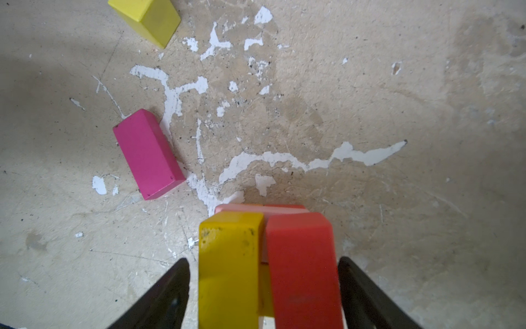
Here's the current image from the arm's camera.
Up or down in my own frame, to aim at the tower @ [299, 256]?
A: down
B: up
Answer:
B
Would you say the tower @ [299, 256] is left or right of the gripper?
A: right
B: left
Answer:
A
